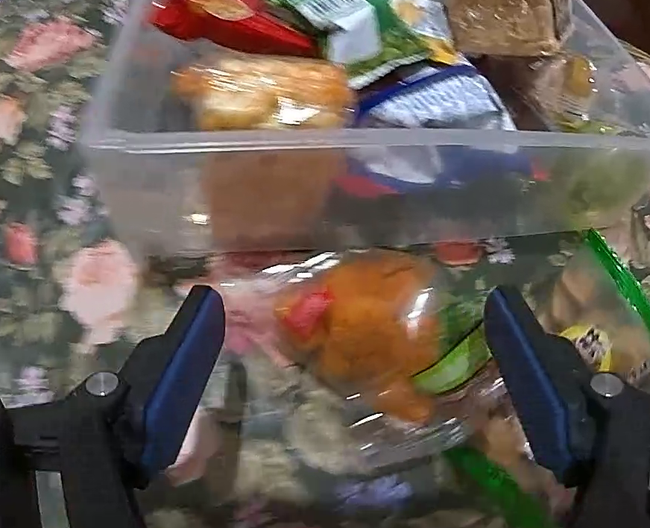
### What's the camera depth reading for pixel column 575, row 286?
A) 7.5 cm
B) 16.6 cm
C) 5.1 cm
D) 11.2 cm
B

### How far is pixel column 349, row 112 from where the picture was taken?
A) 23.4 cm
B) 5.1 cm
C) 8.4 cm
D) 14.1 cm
D

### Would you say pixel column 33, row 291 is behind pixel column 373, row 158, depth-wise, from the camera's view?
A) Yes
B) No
A

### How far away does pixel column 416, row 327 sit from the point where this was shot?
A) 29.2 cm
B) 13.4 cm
B

